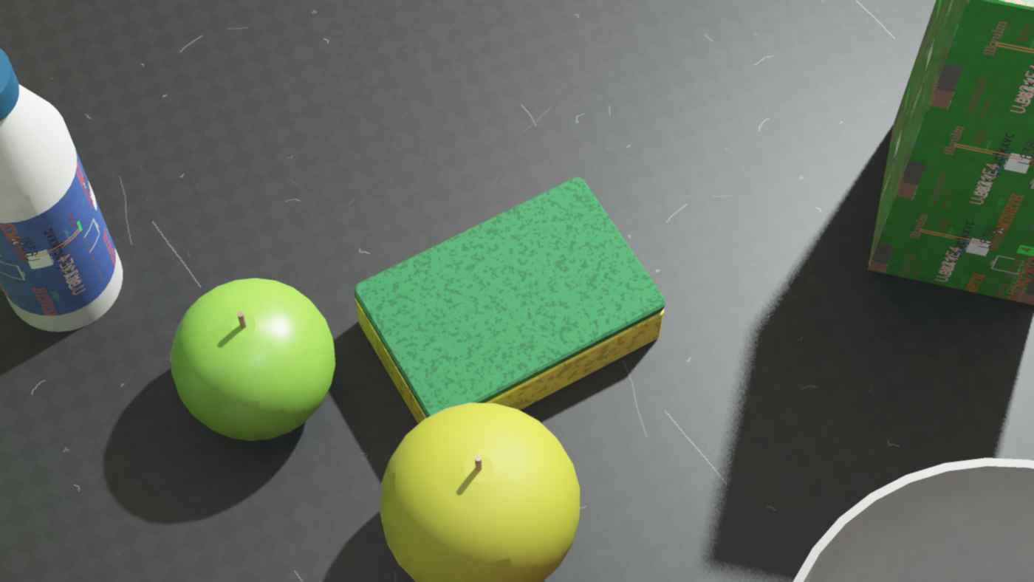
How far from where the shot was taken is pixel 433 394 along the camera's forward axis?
71.4cm

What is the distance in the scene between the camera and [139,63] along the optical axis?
0.827 metres

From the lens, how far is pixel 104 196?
79.4 cm

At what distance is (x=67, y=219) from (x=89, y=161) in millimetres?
109

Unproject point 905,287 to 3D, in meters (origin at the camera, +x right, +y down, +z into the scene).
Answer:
(0.168, -0.001, 0.774)

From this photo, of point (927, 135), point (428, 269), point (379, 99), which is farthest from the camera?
point (379, 99)

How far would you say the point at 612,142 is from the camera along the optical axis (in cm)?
80.8

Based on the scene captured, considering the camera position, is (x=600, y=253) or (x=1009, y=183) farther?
(x=600, y=253)

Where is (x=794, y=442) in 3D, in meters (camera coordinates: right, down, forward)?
(0.115, 0.063, 0.740)

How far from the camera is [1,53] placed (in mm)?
641

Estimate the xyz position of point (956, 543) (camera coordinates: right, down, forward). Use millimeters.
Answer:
(169, 97, 686)

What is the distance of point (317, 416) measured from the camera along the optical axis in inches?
29.31

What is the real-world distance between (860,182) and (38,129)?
0.357 meters

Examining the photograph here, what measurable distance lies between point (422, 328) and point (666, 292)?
113 millimetres

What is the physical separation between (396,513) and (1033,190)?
27.5 centimetres

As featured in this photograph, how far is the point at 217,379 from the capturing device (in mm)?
693

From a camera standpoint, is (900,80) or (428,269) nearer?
(428,269)

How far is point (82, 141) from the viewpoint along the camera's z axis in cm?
80.7

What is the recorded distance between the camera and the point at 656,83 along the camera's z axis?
0.823 metres

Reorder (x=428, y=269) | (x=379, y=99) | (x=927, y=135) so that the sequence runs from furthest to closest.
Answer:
(x=379, y=99)
(x=428, y=269)
(x=927, y=135)

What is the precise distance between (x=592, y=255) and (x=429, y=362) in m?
0.083

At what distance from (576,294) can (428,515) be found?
0.127 m
